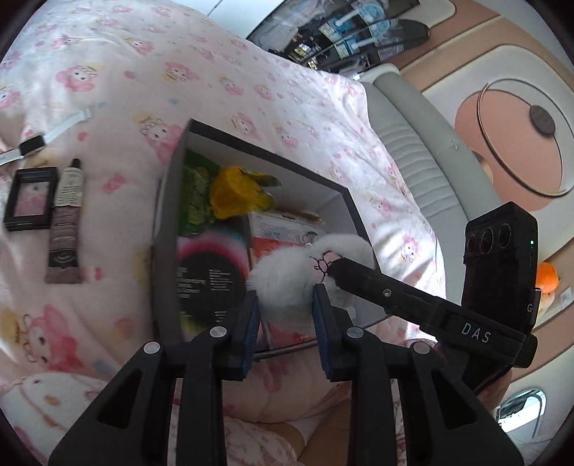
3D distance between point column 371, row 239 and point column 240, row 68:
26.3in.
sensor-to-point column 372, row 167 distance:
29.0in.
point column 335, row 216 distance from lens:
15.5in.
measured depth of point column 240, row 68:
22.5in.
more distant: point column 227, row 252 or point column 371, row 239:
Point column 371, row 239.
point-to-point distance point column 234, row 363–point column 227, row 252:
7.0in.
